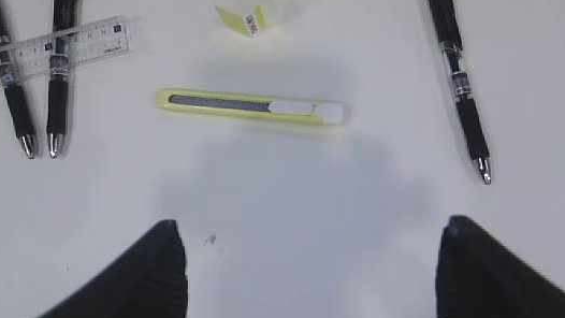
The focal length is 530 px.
Q: After a horizontal flip (left swapped with right), which half of the image would the ruler near (46, 52) be in, right or left?
A) left
B) right
A: B) right
Q: In a horizontally flipped copy of this photo, which side would the yellow knife near (251, 109) be on compared with the ruler near (46, 52), left or right?
A) right
B) left
A: B) left
